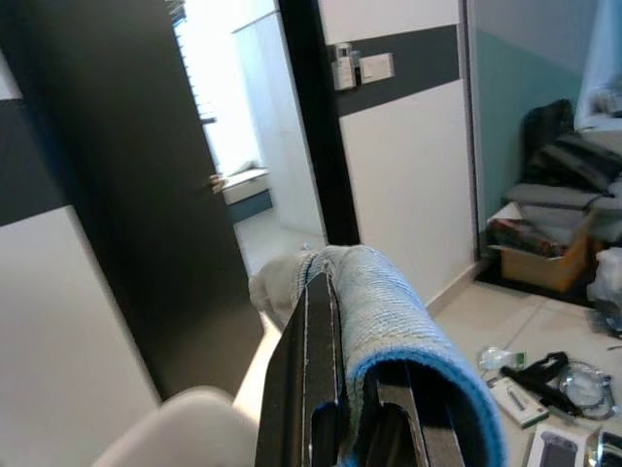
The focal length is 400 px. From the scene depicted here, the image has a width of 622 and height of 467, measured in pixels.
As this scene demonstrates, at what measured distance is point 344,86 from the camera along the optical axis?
112.5 centimetres

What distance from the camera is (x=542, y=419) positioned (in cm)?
113.7

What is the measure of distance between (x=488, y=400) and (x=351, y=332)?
0.025 meters

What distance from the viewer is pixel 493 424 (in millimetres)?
65

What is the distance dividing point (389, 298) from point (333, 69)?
111.5 cm

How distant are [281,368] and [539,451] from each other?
125.8cm

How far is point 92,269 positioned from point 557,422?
1286mm

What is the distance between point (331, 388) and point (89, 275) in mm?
920

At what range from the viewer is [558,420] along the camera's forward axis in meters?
1.128

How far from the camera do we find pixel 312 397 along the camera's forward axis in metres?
0.064

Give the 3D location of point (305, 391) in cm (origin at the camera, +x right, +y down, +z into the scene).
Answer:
(-0.2, 2.6, 6.6)

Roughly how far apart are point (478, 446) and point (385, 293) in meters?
0.032

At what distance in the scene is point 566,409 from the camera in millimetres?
1147

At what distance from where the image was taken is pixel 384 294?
85 mm

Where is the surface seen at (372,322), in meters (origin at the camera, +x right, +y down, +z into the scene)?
(0.011, 0.017, 0.074)

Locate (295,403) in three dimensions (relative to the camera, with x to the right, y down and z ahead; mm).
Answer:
(-3, 28, 65)

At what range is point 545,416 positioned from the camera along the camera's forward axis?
44.92 inches

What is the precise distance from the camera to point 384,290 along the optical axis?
0.285 ft
